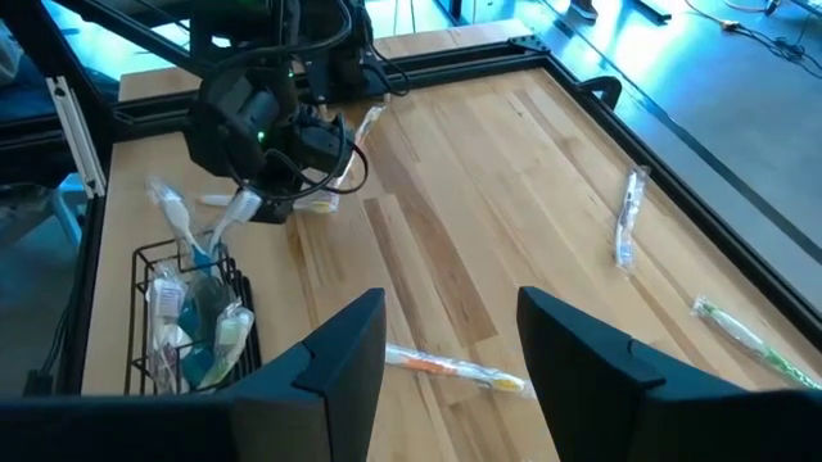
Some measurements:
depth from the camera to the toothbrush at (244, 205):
38.5 cm.
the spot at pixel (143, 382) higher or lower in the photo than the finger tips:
Lower.
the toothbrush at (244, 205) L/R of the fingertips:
Left.
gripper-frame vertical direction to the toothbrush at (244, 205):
Down.
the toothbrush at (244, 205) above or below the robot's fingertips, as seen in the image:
Above.
